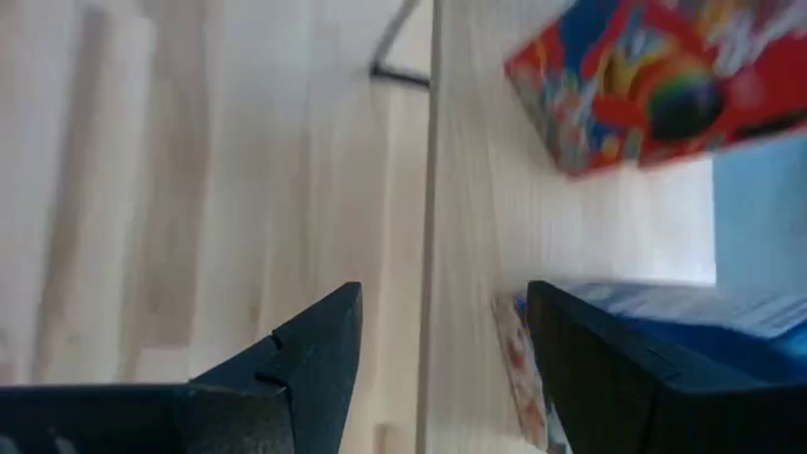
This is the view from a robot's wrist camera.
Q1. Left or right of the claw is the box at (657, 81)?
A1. Right.

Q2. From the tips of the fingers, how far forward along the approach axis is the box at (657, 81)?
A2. 69mm.

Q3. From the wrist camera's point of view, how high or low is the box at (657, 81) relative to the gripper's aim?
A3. Up 53mm.

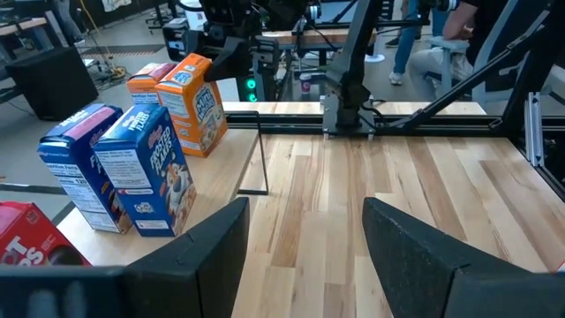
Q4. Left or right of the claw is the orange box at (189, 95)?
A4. Left.

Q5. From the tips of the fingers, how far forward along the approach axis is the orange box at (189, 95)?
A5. 272mm.

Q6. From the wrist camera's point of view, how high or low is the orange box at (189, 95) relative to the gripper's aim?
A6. Up 10mm.

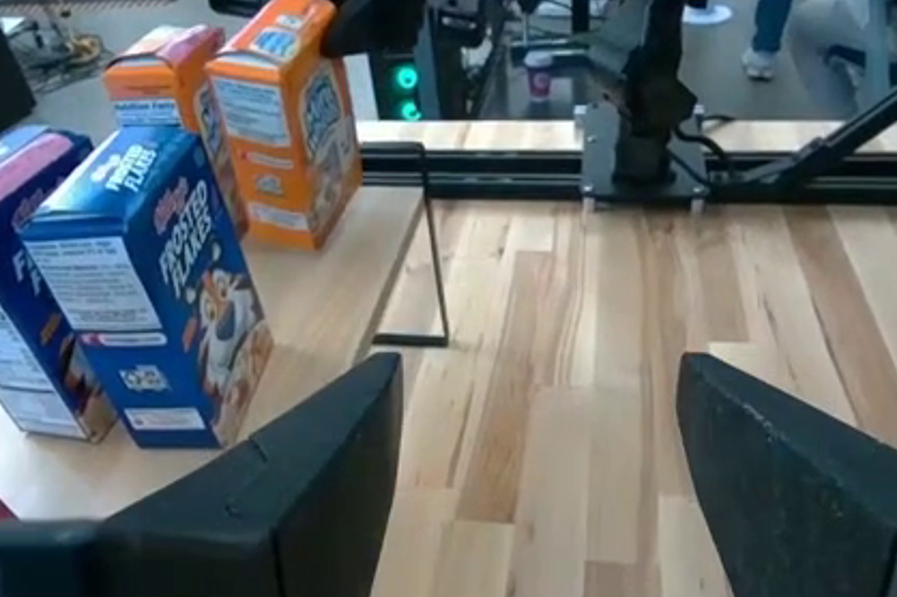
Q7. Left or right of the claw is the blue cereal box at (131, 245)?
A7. Left.

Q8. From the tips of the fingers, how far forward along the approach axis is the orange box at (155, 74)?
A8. 276mm.

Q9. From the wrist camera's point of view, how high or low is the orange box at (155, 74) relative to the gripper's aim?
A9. Up 26mm.

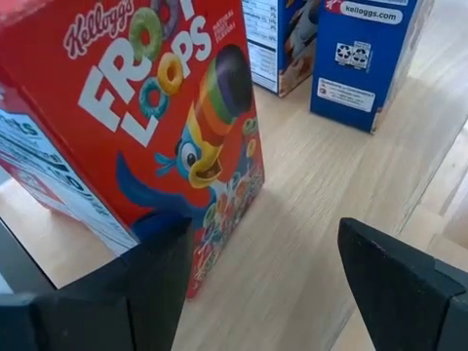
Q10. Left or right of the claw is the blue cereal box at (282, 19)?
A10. Right.

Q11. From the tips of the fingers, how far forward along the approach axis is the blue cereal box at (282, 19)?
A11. 95mm.

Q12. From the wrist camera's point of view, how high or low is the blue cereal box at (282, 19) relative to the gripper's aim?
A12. Up 78mm.

